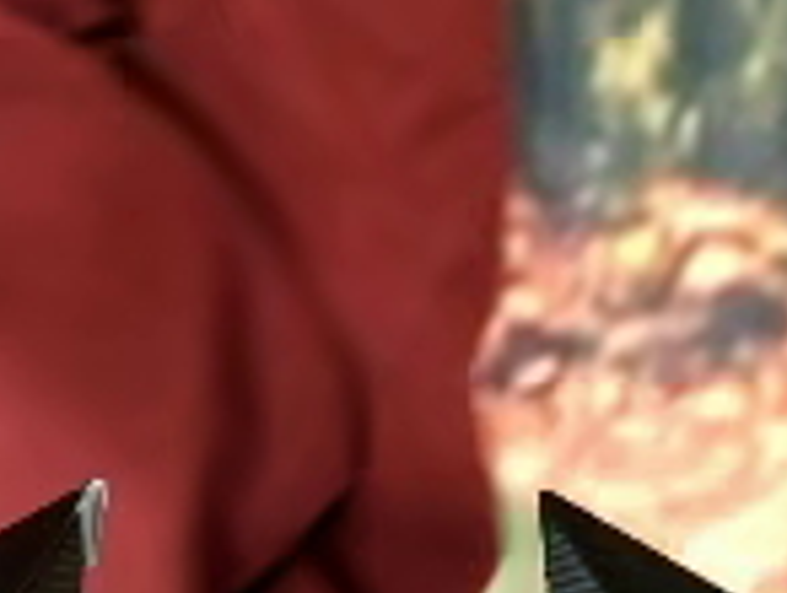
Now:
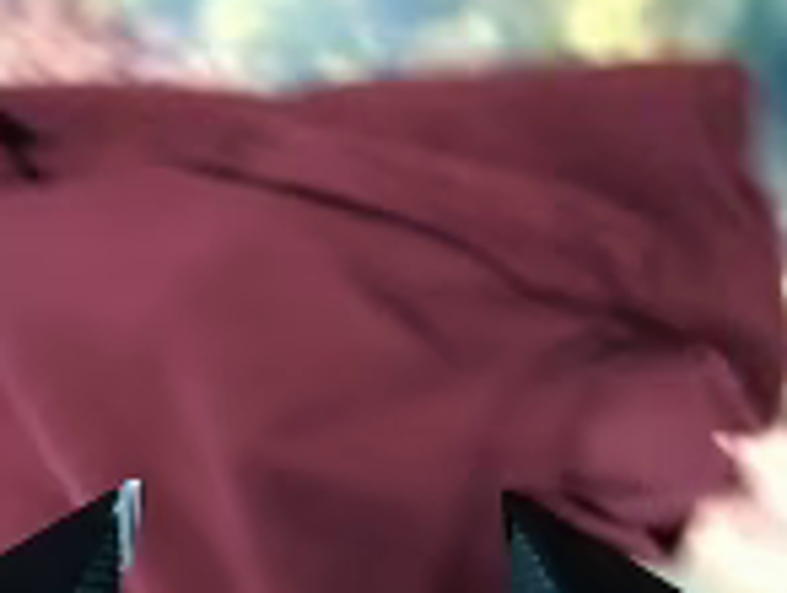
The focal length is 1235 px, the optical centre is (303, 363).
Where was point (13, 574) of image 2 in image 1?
on the gripper
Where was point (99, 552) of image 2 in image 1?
on the gripper
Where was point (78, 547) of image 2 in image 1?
on the gripper
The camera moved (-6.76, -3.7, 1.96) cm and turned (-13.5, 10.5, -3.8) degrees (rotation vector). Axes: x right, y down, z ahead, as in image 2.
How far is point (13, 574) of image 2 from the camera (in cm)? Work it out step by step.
Match in image 1: it moves with the camera, so can't triangulate
Depth ≈ 16.5 cm
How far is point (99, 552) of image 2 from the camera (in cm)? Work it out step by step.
Match in image 1: it moves with the camera, so can't triangulate
Depth ≈ 17.6 cm
